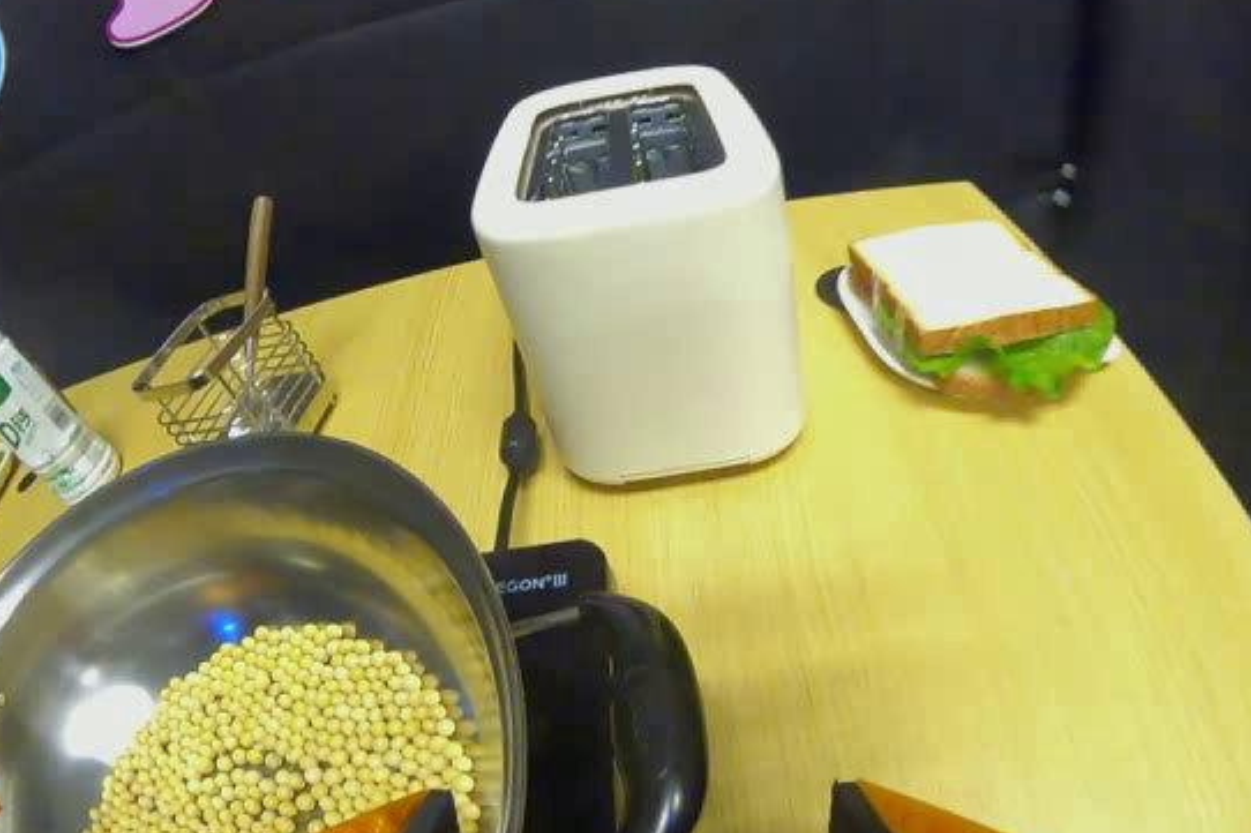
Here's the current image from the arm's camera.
the white toaster @ x=635, y=238 real width (cm) ... 11.6
less depth (the small white bottle @ x=70, y=458 vs the white toaster @ x=635, y=238) ... white toaster
